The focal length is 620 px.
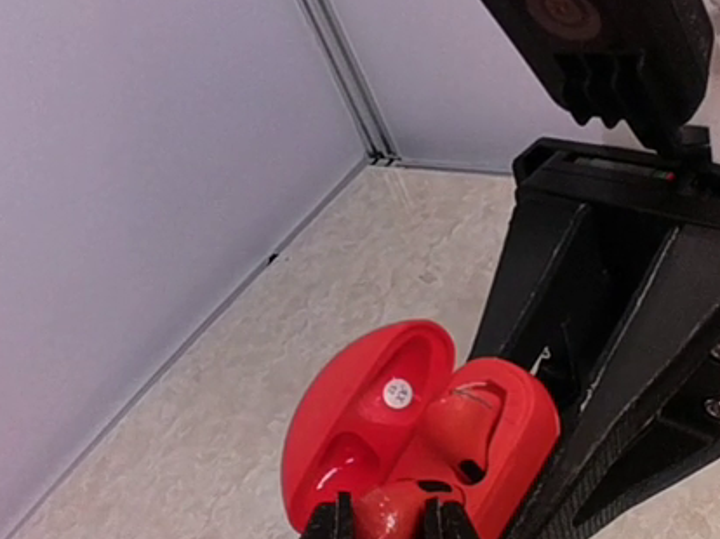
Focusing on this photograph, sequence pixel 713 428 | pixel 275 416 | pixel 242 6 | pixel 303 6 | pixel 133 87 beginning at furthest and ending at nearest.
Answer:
1. pixel 303 6
2. pixel 242 6
3. pixel 133 87
4. pixel 275 416
5. pixel 713 428

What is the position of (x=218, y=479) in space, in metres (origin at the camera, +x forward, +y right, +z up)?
(0.547, -0.133, -0.198)

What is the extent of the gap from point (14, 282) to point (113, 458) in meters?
0.22

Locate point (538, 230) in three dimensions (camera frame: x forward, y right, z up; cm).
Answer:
(14.4, 4.3, 0.9)

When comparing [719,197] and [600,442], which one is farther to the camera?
[719,197]

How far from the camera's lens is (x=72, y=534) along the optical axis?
55.5cm

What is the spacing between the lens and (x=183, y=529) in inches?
20.29

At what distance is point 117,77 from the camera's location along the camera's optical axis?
0.64 metres

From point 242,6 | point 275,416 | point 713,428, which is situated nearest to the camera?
point 713,428

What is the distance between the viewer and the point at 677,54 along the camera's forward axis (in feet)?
0.32

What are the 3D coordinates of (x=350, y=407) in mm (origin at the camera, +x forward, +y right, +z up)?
(109, -2, -25)

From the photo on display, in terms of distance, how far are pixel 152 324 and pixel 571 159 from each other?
2.145 ft

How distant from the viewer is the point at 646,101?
106 millimetres

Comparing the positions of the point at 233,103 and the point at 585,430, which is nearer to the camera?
the point at 585,430

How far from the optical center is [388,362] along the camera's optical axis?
0.11 meters

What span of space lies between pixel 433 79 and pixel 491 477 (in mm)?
740

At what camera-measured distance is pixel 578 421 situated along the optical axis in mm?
110

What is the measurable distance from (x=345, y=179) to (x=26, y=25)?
49.9 cm

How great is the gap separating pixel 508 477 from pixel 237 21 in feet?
2.45

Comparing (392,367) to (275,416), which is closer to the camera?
(392,367)

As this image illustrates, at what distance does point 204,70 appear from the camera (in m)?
0.72

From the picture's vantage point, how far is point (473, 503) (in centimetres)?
9.9
